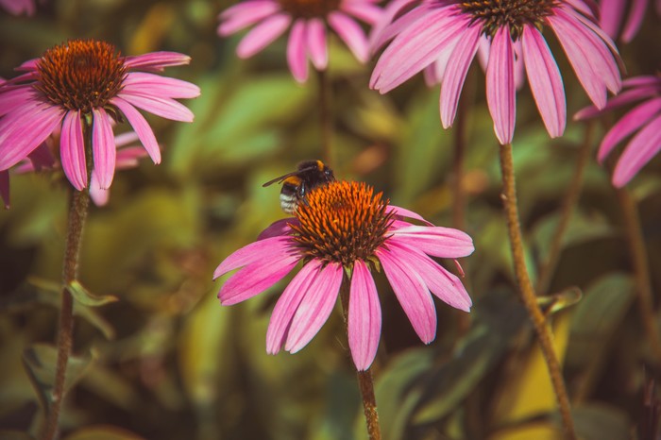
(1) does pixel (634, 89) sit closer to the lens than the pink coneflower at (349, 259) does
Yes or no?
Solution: no
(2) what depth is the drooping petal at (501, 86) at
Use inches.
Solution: 14.5 inches
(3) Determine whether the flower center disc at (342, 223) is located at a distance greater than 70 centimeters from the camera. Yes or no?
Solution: no
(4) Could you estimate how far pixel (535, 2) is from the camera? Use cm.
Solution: 39.0 centimeters
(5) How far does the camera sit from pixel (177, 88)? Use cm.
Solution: 38.7 centimeters
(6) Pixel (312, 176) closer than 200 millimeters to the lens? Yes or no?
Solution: no
